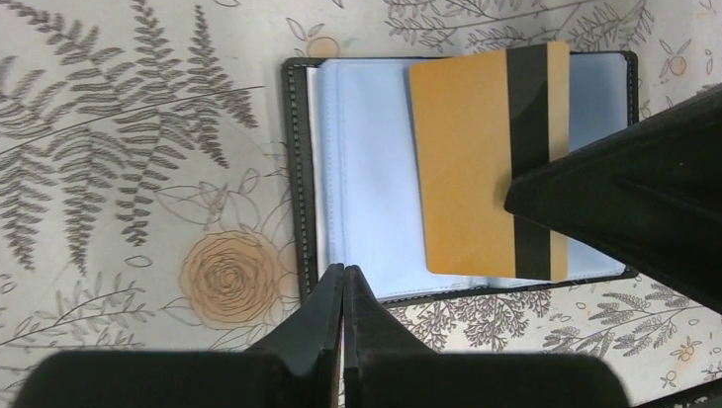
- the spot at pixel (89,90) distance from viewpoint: 154 millimeters
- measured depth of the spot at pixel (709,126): 112 millimeters
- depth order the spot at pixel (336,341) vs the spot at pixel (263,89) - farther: the spot at pixel (263,89)
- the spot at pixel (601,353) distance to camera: 210 millimeters
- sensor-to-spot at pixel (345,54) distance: 174 millimeters
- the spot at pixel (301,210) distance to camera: 168 millimeters
